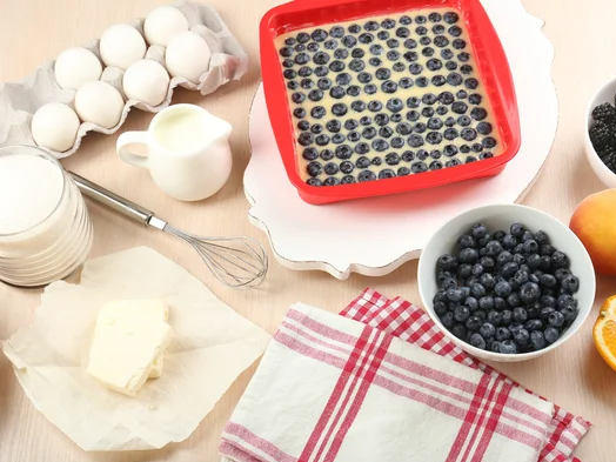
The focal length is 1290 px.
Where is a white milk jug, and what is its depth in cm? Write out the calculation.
Location: (182, 152)
Edges: (120, 135), (232, 165)
Size in pixels = √((232 - 120)² + (165 - 135)²) = 116 px
Physical size ≈ 9.5 cm
Depth = focal length · physical size / size in pixels = 1290 · 9.5 / 116 = 105.6 cm
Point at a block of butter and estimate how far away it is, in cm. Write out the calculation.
Location: (128, 345)
Edges: (108, 387), (149, 300)
Size in pixels = √((149 - 108)² + (387 - 300)²) = 96 px
Physical size ≈ 7.5 cm
Depth = focal length · physical size / size in pixels = 1290 · 7.5 / 96 = 100.8 cm
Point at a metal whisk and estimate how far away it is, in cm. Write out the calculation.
Location: (212, 249)
Edges: (68, 172), (266, 273)
Size in pixels = √((266 - 68)² + (273 - 172)²) = 222 px
Physical size ≈ 18.6 cm
Depth = focal length · physical size / size in pixels = 1290 · 18.6 / 222 = 108.1 cm
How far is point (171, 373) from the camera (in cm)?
102.4
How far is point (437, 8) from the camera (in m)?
1.148
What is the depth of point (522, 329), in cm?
97.0
